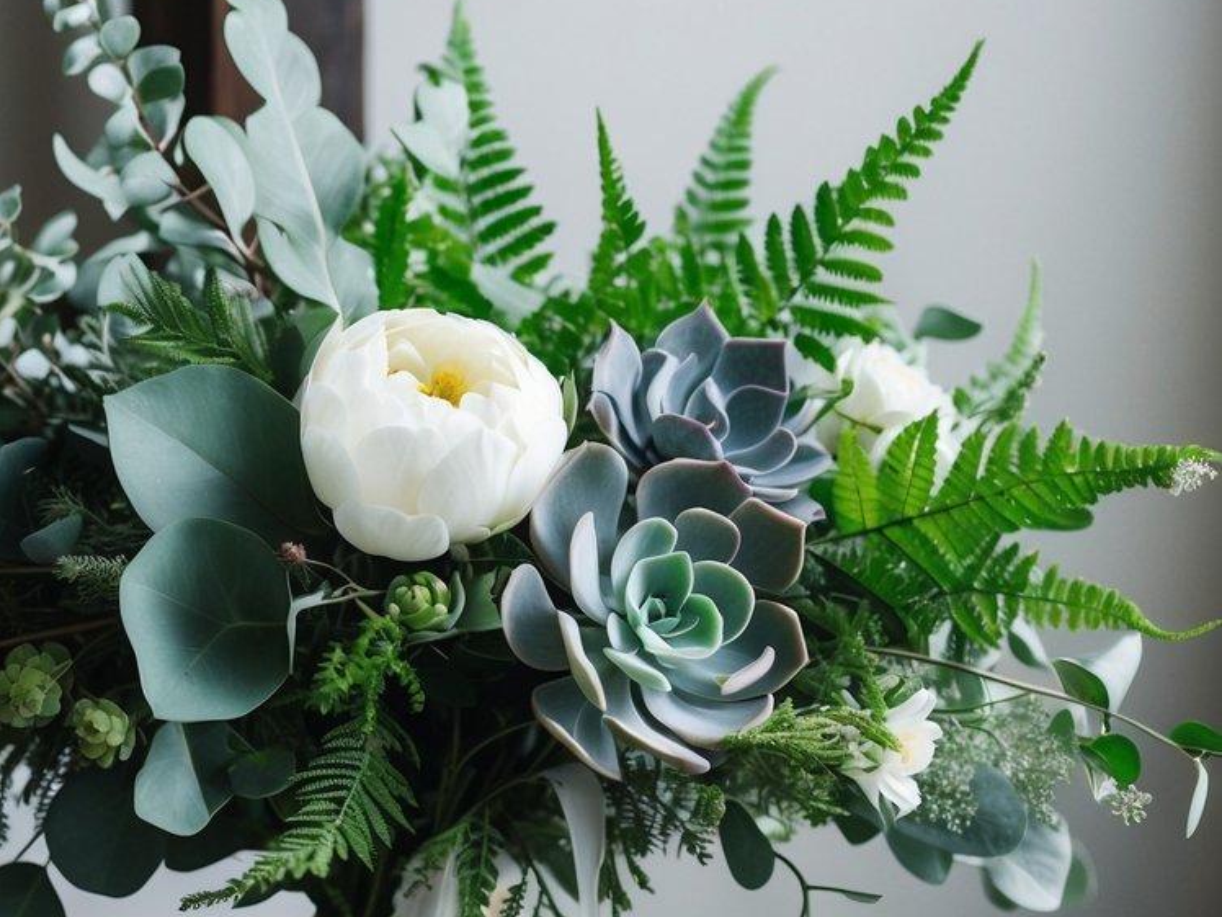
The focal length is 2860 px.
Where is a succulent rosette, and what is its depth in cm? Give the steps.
Pixel: (657, 607)
Edge pixels: (652, 754), (657, 468)
Size in pixels = √((657 - 652)² + (754 - 468)²) = 286 px
Real size ≈ 9.7 cm
Depth = focal length · real size / size in pixels = 2860 · 9.7 / 286 = 97.0 cm
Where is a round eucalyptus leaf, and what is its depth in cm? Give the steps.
Pixel: (211, 451)
Edge pixels: (108, 407), (312, 496)
Size in pixels = √((312 - 108)² + (496 - 407)²) = 223 px
Real size ≈ 7.7 cm
Depth = focal length · real size / size in pixels = 2860 · 7.7 / 223 = 98.8 cm
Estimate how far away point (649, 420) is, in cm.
100.9
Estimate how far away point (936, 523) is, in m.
1.03
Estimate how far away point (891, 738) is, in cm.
99.1
